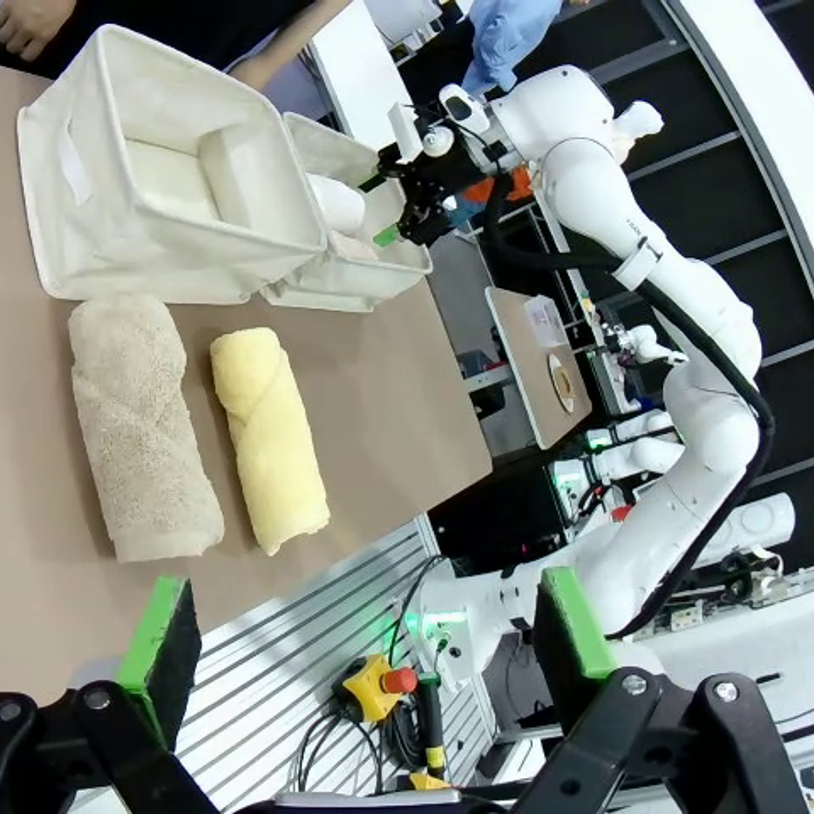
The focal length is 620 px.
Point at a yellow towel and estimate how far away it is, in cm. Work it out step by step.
Position in the image: (251, 372)
Edge pixels: (242, 332), (296, 535)
Apparent size = √((296 - 242)² + (535 - 332)²) = 210 px
Actual size ≈ 20.4 cm
Distance = focal length × actual size / apparent size = 620 × 20.4 / 210 = 60.2 cm
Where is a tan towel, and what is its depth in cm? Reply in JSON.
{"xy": [161, 509], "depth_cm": 42.2}
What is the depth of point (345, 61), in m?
1.347
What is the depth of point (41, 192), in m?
0.471
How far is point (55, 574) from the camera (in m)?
0.407
